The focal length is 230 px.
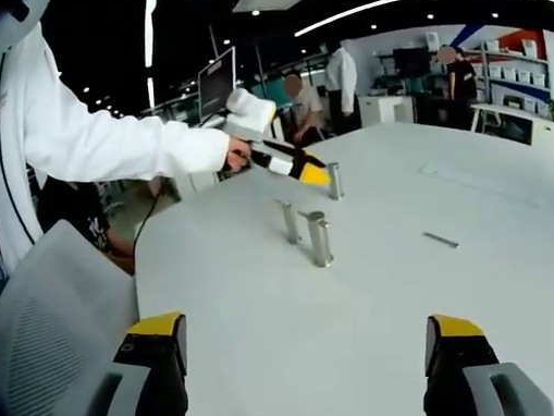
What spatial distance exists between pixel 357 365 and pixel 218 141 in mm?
339

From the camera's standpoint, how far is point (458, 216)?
270mm

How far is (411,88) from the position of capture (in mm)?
3157

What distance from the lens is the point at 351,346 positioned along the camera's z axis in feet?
0.536

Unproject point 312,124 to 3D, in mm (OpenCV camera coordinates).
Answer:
(355, -852, 2229)

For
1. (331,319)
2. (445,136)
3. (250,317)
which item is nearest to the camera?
(331,319)

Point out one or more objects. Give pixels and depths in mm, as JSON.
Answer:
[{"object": "loose cotter pin", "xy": [442, 240], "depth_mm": 240}]

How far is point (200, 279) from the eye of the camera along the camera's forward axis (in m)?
0.296

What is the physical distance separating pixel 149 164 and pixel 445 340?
0.378 m

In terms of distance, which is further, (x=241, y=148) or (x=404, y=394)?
(x=241, y=148)

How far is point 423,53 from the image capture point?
2748 millimetres

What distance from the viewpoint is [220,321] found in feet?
0.731

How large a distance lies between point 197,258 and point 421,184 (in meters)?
0.425

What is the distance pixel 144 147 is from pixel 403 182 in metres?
0.460

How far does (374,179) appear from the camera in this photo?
1.469 feet

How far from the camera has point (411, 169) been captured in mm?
455

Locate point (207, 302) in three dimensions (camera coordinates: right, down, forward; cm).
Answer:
(-8.6, 11.2, 25.4)

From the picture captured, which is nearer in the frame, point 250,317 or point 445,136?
point 250,317
